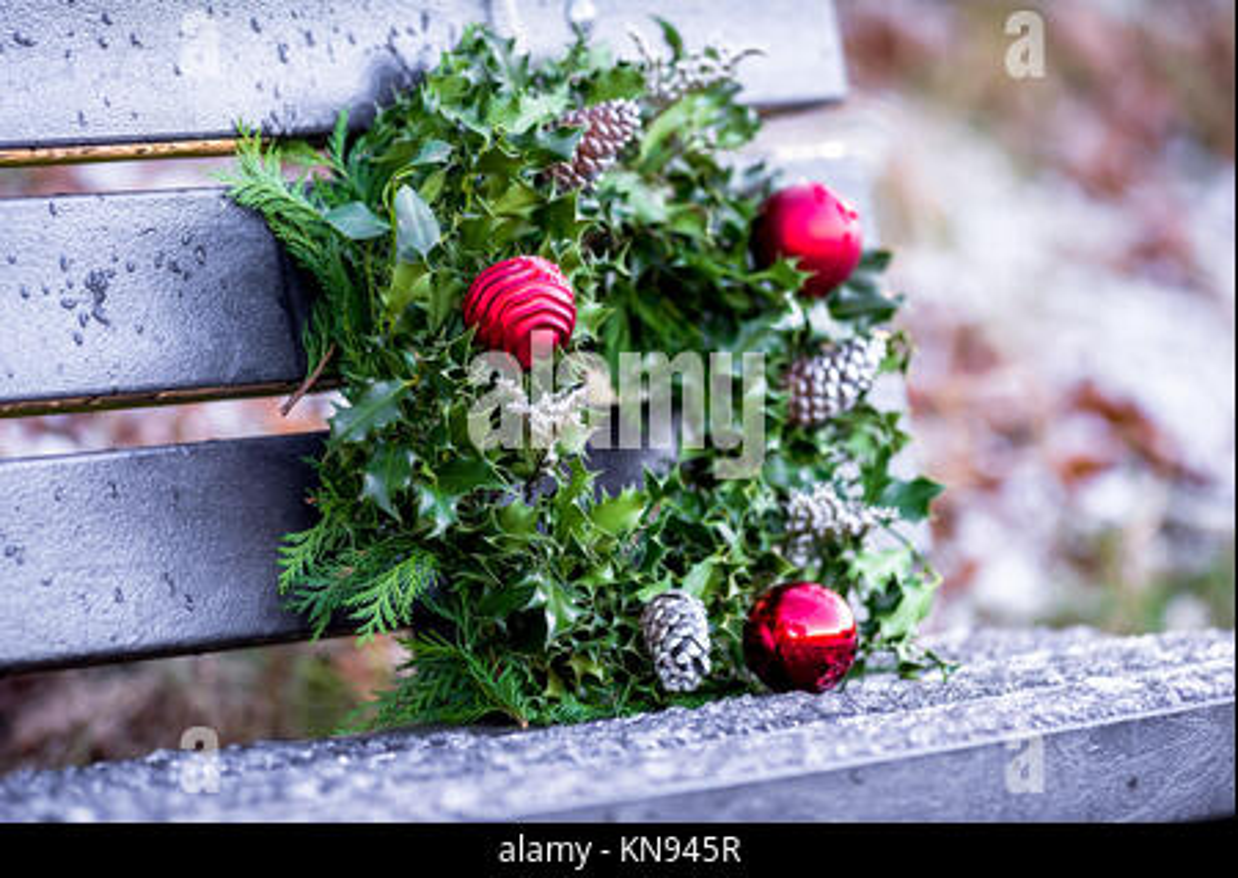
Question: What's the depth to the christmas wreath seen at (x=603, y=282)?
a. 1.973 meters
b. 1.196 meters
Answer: b

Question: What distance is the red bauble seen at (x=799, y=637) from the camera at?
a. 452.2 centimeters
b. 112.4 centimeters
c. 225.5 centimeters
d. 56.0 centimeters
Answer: b

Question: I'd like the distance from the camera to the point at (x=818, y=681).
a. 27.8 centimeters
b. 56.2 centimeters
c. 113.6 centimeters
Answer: c

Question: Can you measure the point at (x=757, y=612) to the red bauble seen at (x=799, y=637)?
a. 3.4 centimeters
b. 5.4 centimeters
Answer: a

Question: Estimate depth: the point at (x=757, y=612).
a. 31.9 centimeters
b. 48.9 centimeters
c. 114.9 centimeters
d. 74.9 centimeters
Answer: c

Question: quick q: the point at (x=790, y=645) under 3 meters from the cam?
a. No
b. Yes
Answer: b

